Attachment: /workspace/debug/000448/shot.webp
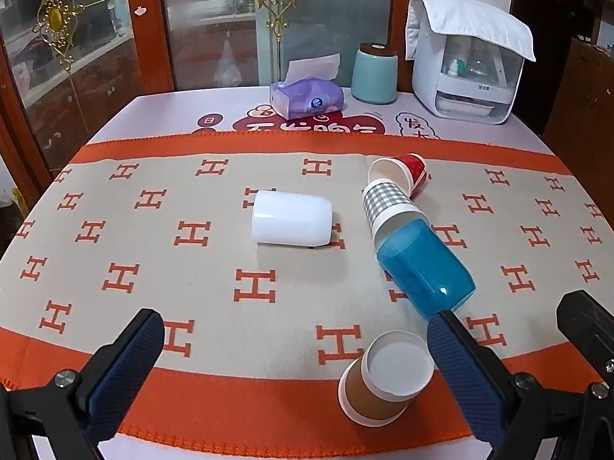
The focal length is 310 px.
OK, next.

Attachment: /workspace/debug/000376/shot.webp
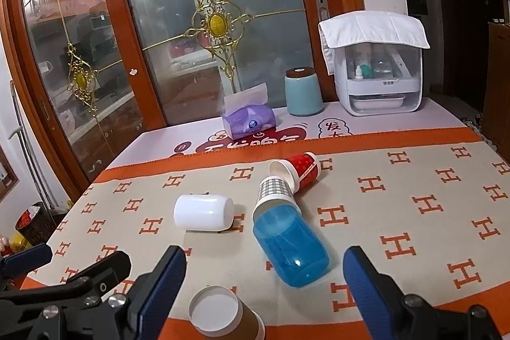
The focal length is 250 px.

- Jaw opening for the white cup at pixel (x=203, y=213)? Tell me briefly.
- Something like 6.2 centimeters.
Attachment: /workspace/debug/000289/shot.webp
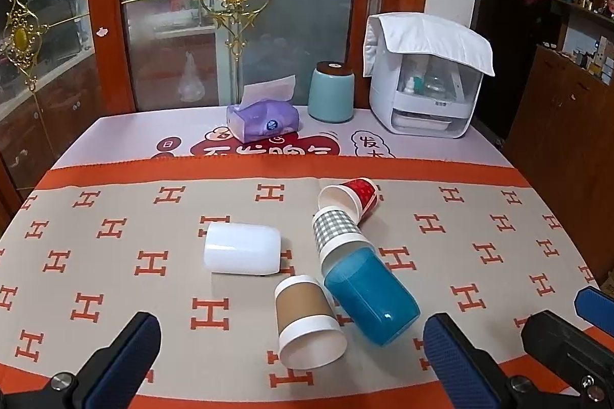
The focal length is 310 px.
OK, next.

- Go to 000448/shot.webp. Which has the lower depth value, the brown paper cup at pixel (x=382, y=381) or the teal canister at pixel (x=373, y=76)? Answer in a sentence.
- The brown paper cup is nearer the lens.
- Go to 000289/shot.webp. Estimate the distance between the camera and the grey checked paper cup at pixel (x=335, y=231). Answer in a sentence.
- Its depth is about 37.7 centimeters.
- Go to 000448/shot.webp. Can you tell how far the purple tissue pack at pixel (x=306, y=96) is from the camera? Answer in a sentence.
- It's 60.8 centimeters away.
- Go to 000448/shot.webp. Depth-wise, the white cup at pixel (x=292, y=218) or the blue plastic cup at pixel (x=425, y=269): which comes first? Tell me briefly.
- Looks like the blue plastic cup.
